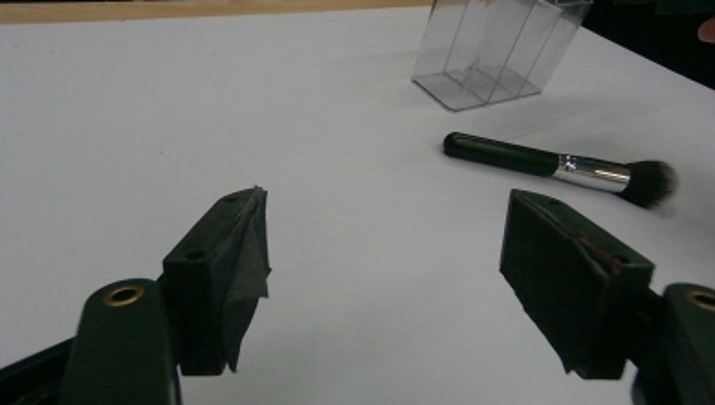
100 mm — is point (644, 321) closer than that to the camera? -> Yes.
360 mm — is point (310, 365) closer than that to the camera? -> Yes.
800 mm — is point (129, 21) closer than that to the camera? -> Yes.
